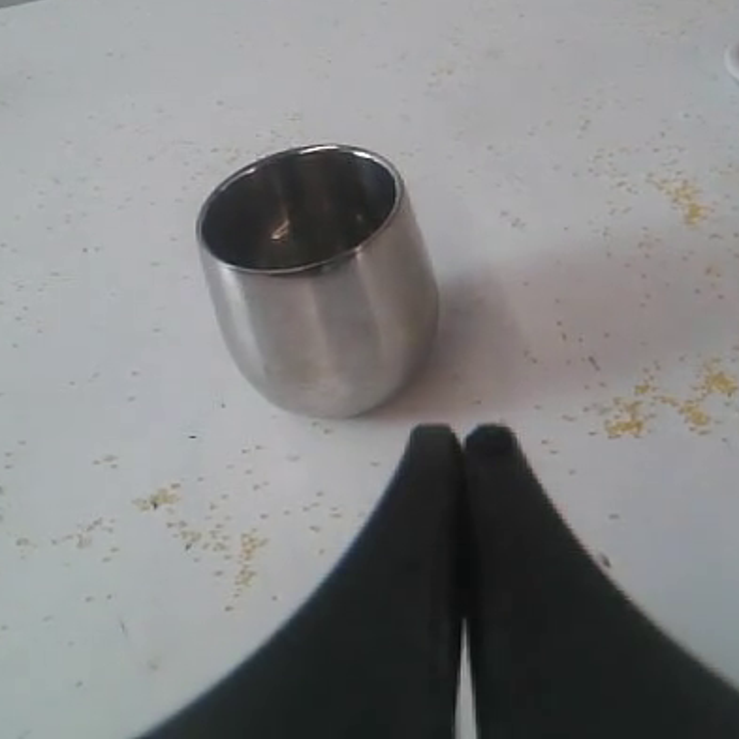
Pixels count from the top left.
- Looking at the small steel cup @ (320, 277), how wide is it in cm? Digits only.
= 6.9
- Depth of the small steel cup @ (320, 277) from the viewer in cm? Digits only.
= 26.9
